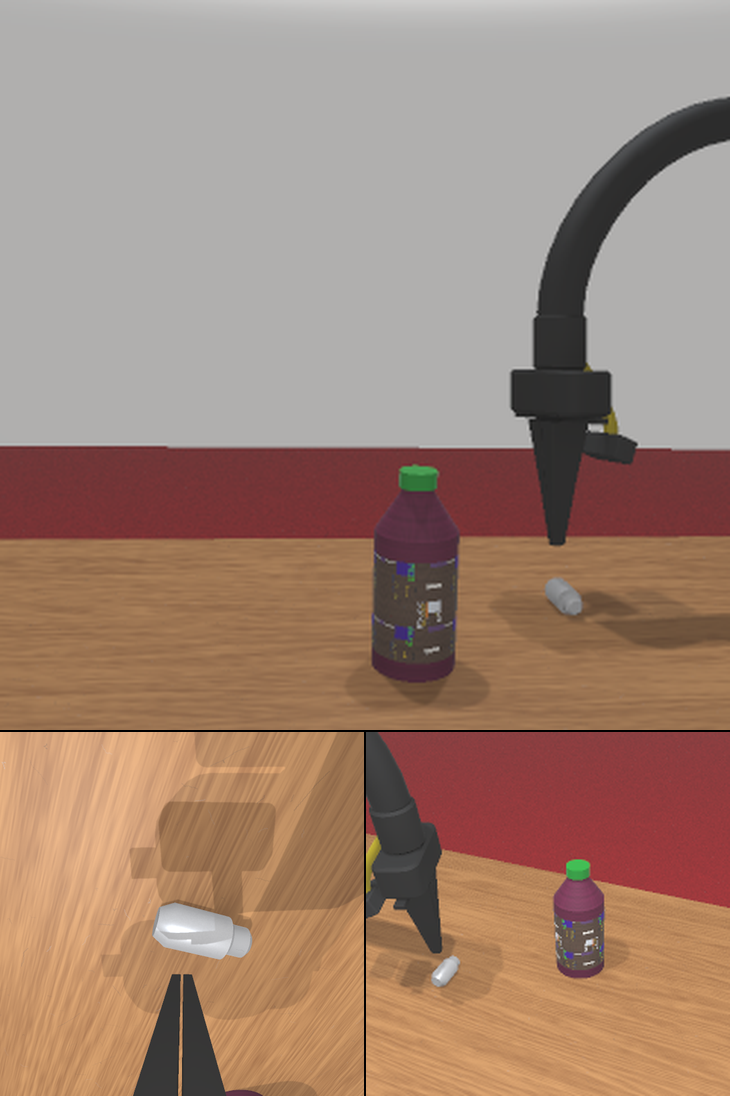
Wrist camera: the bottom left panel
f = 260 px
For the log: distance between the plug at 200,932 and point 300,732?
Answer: around 3.9 in
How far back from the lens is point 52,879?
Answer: around 5.1 in
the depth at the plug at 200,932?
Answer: around 4.9 in
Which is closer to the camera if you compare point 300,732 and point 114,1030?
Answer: point 300,732
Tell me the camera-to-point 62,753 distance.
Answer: around 4.3 in
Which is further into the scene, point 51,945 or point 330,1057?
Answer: point 330,1057
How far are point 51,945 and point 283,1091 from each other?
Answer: around 8.6 in
